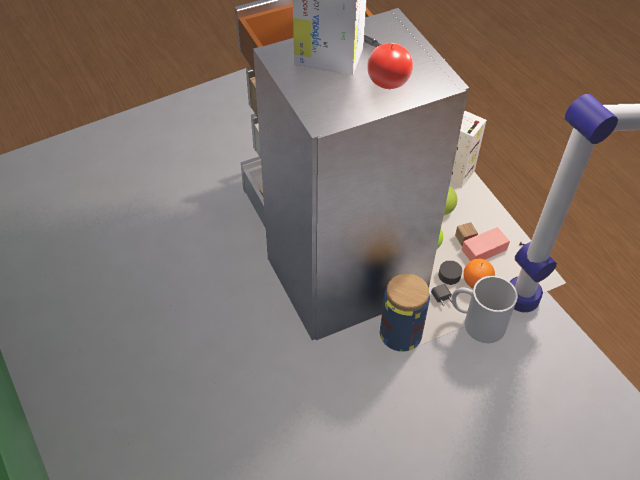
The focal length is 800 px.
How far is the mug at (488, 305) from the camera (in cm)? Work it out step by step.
Actual size ≈ 11.3 cm
Edges: (477, 283), (503, 335)
Apparent size = √((503 − 477)² + (335 − 283)²) = 58 px
Depth = focal length × actual size / apparent size = 800 × 11.3 / 58 = 155.9 cm
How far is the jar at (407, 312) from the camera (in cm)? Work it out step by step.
Actual size ≈ 8.2 cm
Edges: (382, 309), (426, 315)
Apparent size = √((426 − 382)² + (315 − 309)²) = 44 px
Depth = focal length × actual size / apparent size = 800 × 8.2 / 44 = 149.1 cm
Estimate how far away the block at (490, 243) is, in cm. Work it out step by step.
Actual size ≈ 9.4 cm
Edges: (465, 254), (505, 237)
Apparent size = √((505 − 465)² + (254 − 237)²) = 43 px
Depth = focal length × actual size / apparent size = 800 × 9.4 / 43 = 174.9 cm
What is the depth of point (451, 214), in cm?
176.1
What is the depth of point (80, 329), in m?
1.567
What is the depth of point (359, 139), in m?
1.171
